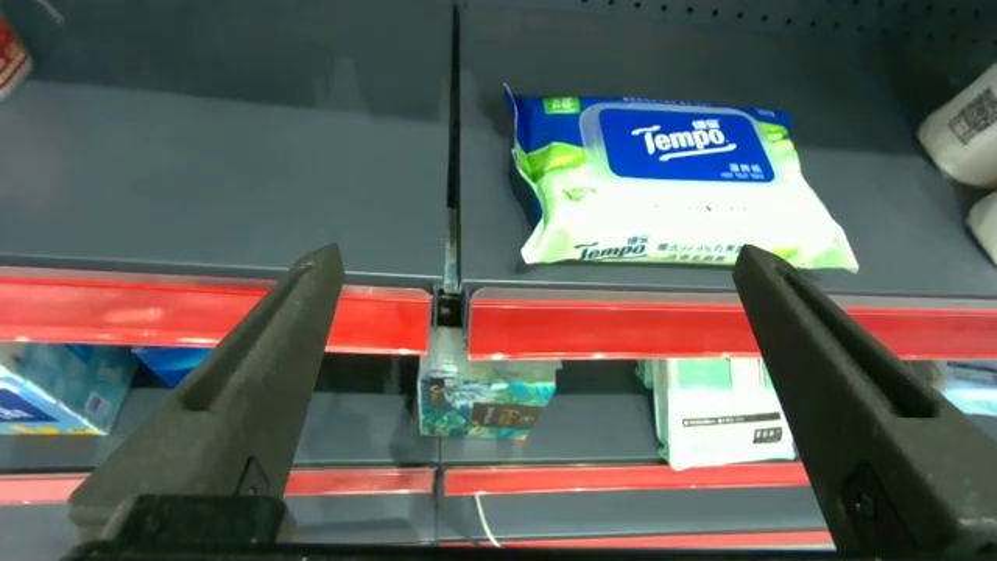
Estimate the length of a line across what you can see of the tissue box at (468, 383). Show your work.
True span: about 12.9 cm
Edges: (420, 381), (555, 387)
Span in pixels = sqrt((555 - 420)^2 + (387 - 381)^2) = 135 px
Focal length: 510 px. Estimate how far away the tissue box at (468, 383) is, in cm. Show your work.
Depth = focal length * true span / span in pixels = 510 * 12.9 / 135 = 48.7 cm
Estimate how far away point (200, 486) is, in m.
0.065
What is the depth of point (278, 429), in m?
0.088
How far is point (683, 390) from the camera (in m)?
0.637
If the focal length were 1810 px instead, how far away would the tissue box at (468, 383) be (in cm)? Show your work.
Depth = focal length * true span / span in pixels = 1810 * 12.9 / 135 = 173.0 cm
